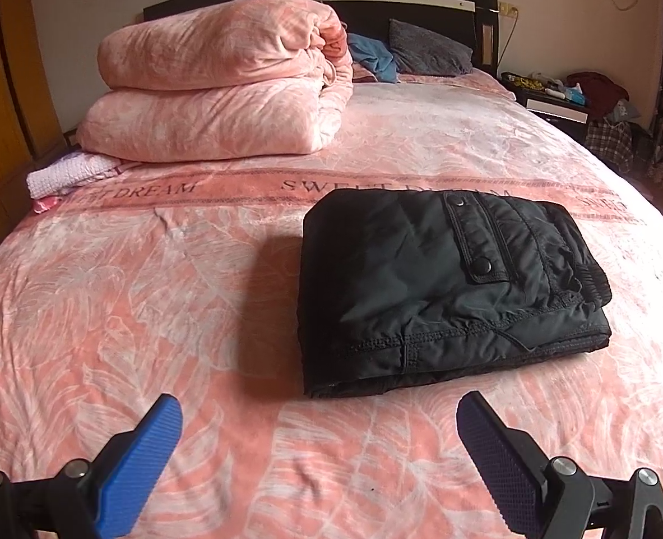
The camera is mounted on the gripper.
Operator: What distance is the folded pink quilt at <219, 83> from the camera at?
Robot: 62.5 cm
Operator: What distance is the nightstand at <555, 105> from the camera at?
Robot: 140.3 cm
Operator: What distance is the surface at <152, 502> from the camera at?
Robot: 20.6 cm
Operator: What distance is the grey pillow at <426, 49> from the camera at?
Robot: 135.4 cm
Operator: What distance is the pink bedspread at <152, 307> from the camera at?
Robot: 37.4 cm
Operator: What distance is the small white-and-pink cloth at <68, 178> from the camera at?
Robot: 65.3 cm
